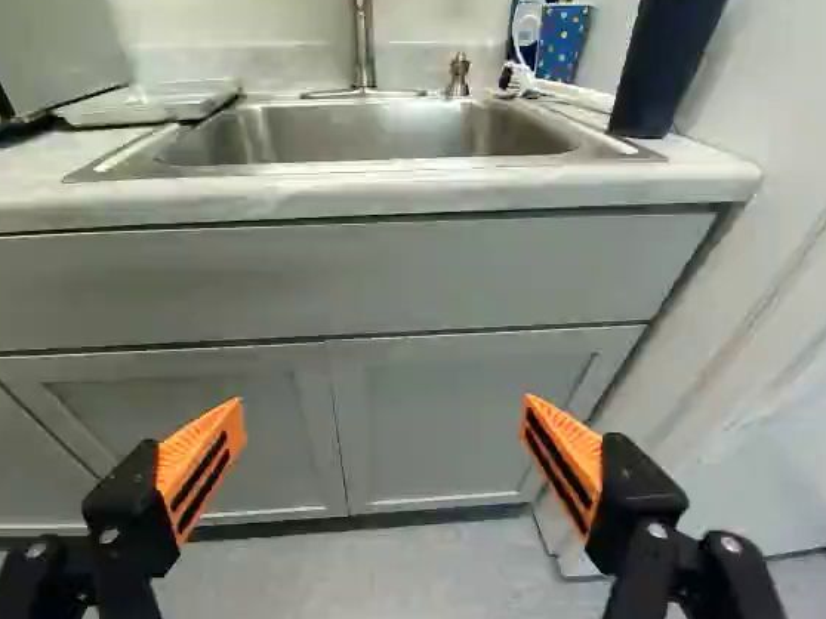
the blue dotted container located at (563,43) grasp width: 3.1 inches
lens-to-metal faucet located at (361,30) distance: 25.7 inches
